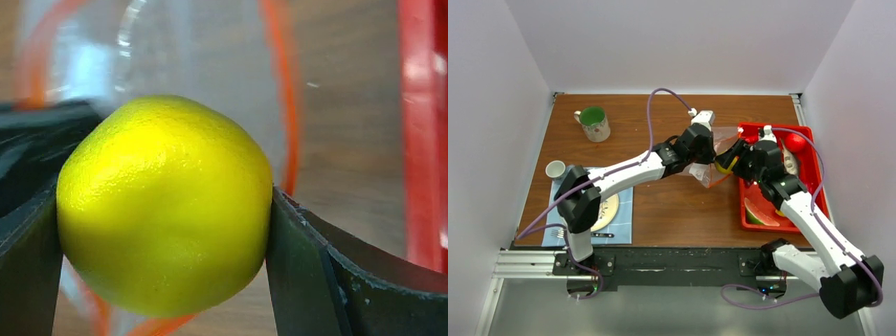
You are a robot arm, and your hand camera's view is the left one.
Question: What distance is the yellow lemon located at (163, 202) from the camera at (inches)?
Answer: 4.5

